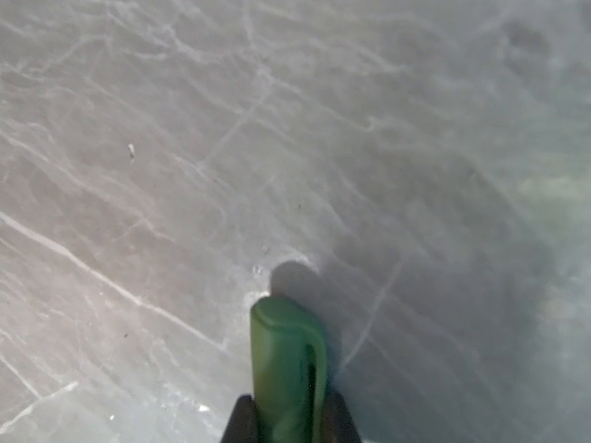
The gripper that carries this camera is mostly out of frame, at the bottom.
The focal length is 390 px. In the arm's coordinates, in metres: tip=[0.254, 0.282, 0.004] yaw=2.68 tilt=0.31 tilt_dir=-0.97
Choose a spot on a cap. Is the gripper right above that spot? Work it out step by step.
Cap: pixel (284, 353)
Going straight down, the gripper lands at: (295, 415)
Offset right in the picture ≈ 0.000 m
Offset up in the picture ≈ 0.022 m
Picture right, in the arm's axes = (cos(yaw), sin(yaw)) = (cos(2.68), sin(2.68)) = (-0.895, 0.445)
Picture up, in the arm's axes = (-sin(yaw), cos(yaw)) = (-0.445, -0.895)
Move = offset right × picture right + offset up × picture up = 0.000 × (-0.895, 0.445) + 0.022 × (-0.445, -0.895) = (-0.010, -0.020) m
New position = tip + move = (0.254, 0.282) + (-0.010, -0.020) = (0.244, 0.262) m
Length of the move = √((-0.010)² + (-0.020)²) = 0.022 m
Lined up (within 0.02 m)? 0.022 ≥ 0.02, so no
